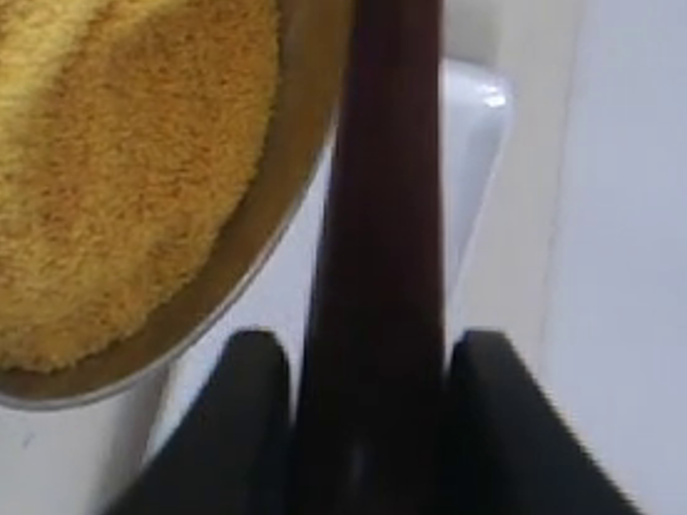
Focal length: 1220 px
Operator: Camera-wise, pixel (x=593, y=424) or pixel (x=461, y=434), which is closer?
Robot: pixel (x=461, y=434)
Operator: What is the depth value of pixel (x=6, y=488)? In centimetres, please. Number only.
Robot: 37.1
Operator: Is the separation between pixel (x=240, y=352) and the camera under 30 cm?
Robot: yes
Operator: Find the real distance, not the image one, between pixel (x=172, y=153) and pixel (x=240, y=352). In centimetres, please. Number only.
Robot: 19.4
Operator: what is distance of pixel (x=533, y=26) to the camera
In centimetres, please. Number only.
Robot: 56.2
